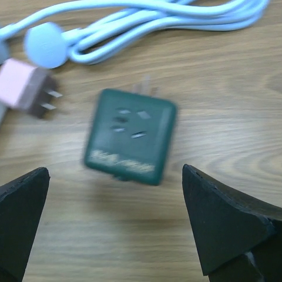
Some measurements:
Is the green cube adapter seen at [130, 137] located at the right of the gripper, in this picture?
yes
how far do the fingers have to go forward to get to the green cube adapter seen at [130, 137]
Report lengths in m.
Roughly 0.017 m.
